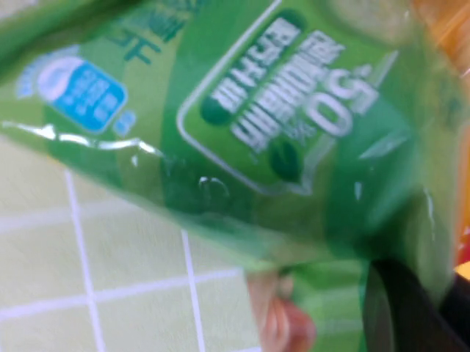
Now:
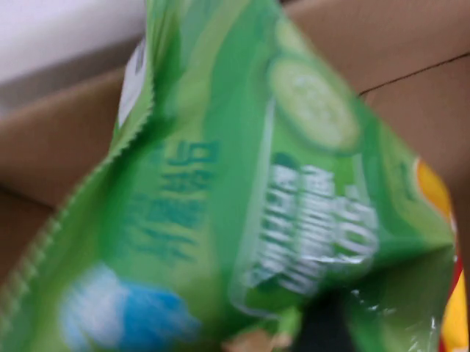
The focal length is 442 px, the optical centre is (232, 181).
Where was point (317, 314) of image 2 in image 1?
on the gripper
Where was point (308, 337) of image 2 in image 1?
on the gripper
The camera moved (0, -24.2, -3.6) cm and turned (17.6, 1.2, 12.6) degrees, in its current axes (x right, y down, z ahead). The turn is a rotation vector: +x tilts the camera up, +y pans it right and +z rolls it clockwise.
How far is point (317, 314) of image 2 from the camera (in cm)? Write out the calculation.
Match in image 1: it moves with the camera, so can't triangulate
Depth by eye ≈ 8.3 cm
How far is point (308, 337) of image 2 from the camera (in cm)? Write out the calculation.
Match in image 1: it moves with the camera, so can't triangulate
Depth by eye ≈ 7.6 cm
